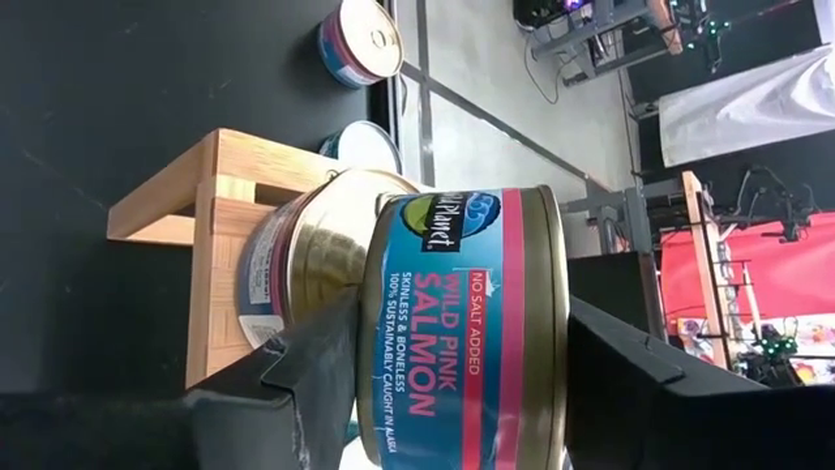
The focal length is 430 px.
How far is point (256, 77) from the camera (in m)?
0.38
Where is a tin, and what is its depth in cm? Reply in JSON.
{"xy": [360, 145], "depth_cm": 41.6}
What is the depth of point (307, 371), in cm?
6.3
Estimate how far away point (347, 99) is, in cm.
45.5
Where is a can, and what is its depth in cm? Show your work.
Position in the image: (462, 353)
Opposite edges: (360, 328), (566, 328)
Size in the image = 566 - 360 = 206 px
Real size ~ 4.3 cm
Distance from the camera = focal length * real size / size in the image = 430 * 4.3 / 206 = 9.0 cm
